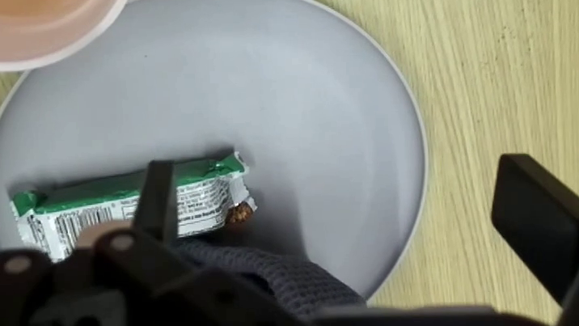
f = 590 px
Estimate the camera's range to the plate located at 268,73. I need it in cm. 34 cm
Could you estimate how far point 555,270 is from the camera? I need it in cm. 14 cm
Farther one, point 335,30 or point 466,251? point 466,251
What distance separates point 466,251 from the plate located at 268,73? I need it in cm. 20 cm
